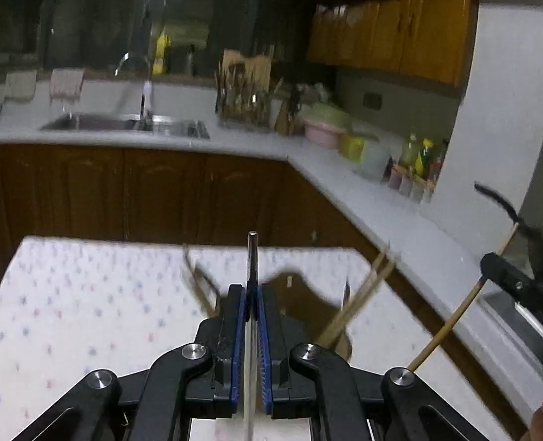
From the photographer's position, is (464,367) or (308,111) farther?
(308,111)

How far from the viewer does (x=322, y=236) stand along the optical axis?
3.334ft

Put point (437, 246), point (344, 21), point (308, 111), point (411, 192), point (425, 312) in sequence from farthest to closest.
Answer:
point (308, 111) > point (344, 21) > point (411, 192) > point (437, 246) > point (425, 312)

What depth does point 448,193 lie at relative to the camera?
0.900m

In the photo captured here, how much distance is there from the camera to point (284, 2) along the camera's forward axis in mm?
1654

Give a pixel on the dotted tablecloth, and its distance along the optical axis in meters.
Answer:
[88, 310], 0.399 meters

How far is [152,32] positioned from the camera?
1.481 meters

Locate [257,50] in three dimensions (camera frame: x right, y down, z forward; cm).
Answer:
(-7.3, -107.6, 173.6)

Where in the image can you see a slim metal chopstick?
[252, 335]

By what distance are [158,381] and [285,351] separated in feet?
0.119

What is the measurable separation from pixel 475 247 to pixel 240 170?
0.952 m

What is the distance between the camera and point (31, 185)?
3.353 feet

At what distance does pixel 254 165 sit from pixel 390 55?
0.746m

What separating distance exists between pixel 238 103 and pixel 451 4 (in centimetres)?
114.6

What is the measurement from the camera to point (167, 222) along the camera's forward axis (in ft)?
4.232

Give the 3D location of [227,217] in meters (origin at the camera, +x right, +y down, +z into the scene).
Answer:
(-0.193, -0.012, 1.349)

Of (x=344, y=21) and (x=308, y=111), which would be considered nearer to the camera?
(x=344, y=21)

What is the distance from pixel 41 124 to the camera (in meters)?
1.103

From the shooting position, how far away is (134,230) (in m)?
1.263
